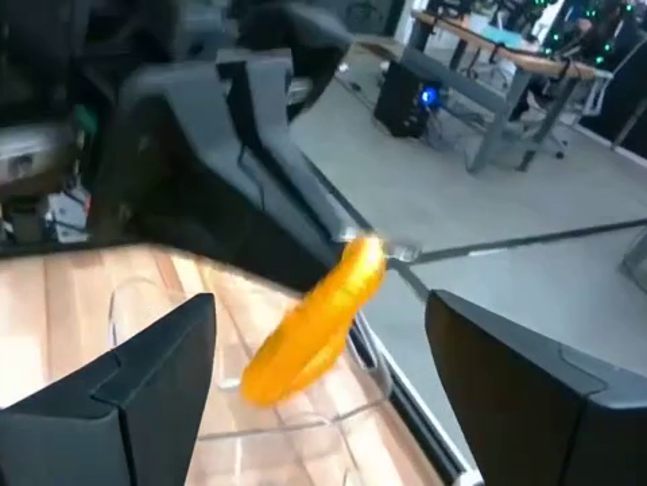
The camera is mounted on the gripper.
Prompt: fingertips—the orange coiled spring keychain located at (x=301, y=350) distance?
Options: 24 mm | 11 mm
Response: 11 mm

